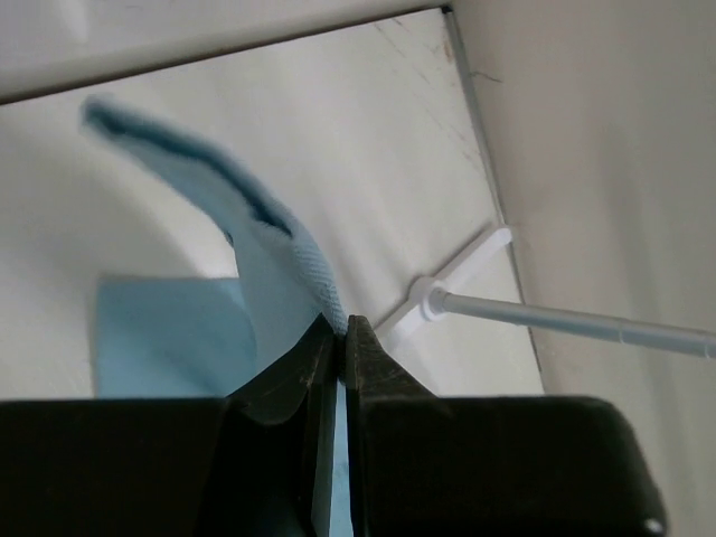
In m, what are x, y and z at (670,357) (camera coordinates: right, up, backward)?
(0.440, -0.117, -0.615)

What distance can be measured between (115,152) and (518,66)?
20.11 inches

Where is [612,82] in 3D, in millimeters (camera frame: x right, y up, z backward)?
(301, 230, -518)

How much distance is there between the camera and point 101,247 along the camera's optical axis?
0.36 m

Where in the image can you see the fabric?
(281, 263)

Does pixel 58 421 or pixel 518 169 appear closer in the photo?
pixel 58 421

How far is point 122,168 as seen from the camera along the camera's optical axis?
37.0 cm

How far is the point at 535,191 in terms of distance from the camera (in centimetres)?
65.5

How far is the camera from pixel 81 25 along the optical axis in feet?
1.14

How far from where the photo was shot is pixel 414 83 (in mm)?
570

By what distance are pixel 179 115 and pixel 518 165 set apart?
48.0 cm

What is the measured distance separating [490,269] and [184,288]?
1.514 feet

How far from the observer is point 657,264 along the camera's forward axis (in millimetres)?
571

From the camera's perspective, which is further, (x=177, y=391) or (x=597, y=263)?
(x=597, y=263)

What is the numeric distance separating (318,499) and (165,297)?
352 millimetres

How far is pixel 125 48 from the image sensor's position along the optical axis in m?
0.37

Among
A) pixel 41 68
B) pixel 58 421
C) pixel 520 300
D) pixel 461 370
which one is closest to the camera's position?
pixel 58 421

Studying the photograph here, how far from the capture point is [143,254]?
0.38 metres
